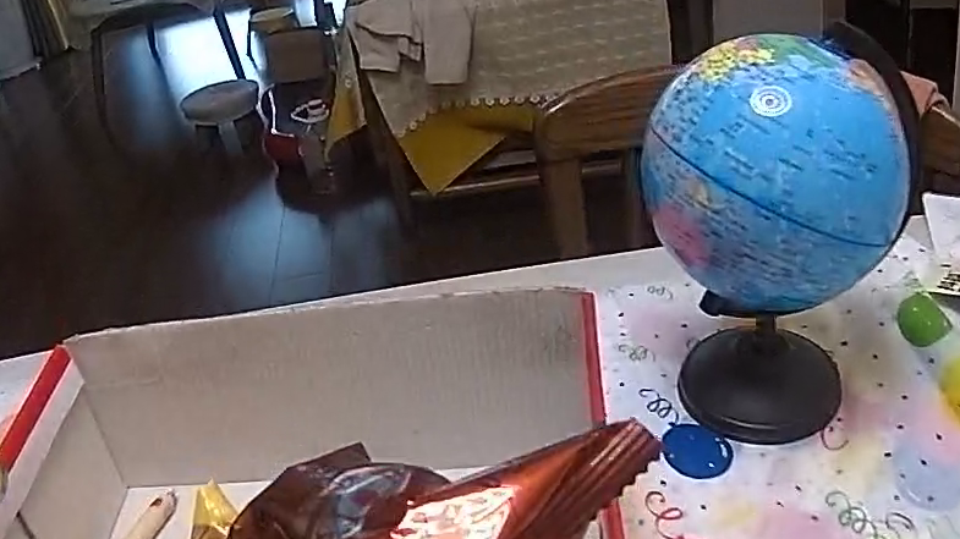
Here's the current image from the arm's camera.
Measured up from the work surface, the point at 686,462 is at 0.0 inches.
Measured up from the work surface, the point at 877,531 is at 0.0 inches.
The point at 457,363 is 2.7 inches above the work surface.
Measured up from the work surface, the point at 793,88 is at 7.6 inches.
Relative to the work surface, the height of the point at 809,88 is 7.6 inches.
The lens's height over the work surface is 13.7 inches.
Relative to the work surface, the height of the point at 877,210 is 5.6 inches.
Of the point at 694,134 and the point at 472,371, the point at 694,134 is higher.
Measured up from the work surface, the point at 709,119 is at 7.1 inches.
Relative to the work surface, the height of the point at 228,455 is 0.8 inches.
